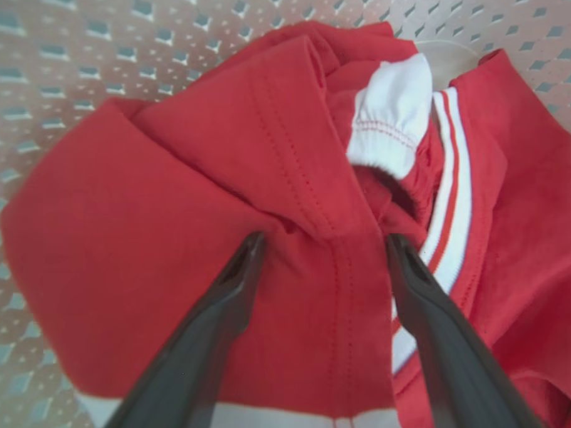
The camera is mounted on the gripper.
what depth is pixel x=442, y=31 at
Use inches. 6.0 inches, roughly.
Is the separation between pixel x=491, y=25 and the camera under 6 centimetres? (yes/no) no
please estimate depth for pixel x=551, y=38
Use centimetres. Somewhere near 12.9 centimetres.
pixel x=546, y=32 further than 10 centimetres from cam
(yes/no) yes
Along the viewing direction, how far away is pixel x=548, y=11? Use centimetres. The camera is 12.2 centimetres from pixel x=548, y=11.
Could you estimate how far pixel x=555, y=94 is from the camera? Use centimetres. Close to 14.0 centimetres.
